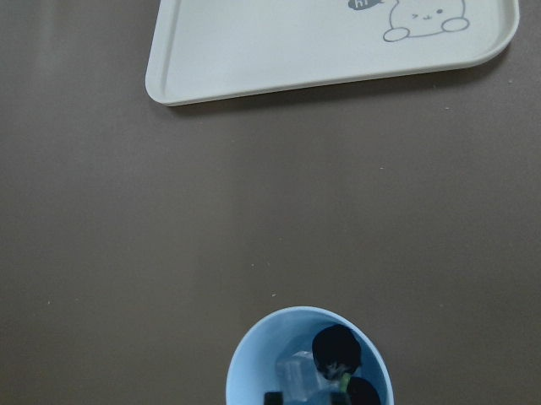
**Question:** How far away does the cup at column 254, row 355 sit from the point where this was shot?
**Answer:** 20.1 cm.

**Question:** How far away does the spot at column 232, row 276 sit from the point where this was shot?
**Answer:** 29.8 cm.

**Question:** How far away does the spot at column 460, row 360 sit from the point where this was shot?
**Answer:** 22.8 cm.

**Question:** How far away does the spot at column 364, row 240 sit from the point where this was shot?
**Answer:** 26.8 cm.

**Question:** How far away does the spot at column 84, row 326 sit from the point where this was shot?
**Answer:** 33.7 cm.

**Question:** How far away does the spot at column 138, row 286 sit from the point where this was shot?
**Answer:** 32.8 cm.

